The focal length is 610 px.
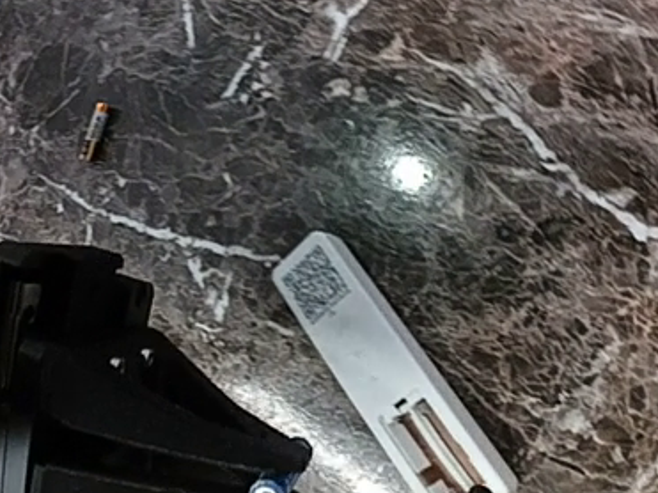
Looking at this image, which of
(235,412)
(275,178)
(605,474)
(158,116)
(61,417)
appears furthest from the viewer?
(158,116)

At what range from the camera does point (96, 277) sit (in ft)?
0.623

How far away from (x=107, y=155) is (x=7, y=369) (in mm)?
269

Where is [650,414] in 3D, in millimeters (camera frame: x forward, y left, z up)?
(218, -130, -70)

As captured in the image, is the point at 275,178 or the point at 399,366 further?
the point at 275,178

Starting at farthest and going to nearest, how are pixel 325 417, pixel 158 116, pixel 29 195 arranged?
pixel 29 195, pixel 158 116, pixel 325 417

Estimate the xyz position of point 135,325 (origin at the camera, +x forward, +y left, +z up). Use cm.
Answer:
(20.8, 6.8, -2.9)

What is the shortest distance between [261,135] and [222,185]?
0.121 feet

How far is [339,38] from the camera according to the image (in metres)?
0.320

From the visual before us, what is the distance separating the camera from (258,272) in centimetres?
32.4

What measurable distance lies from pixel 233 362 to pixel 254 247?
0.209 feet

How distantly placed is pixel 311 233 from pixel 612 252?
0.486ft

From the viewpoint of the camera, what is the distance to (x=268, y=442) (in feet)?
0.564

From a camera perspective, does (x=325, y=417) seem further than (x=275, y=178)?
No

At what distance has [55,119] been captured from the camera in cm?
44.6

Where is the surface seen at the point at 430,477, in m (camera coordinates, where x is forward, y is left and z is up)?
(0.241, -0.042, -0.097)

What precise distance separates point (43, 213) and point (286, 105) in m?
0.229

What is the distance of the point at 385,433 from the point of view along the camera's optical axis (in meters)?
0.253

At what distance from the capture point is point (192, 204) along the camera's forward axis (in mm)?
355

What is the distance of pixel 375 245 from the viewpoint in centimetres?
29.1

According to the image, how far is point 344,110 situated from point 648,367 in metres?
0.194

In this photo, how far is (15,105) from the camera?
0.488 metres

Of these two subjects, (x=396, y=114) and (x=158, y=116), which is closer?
(x=396, y=114)
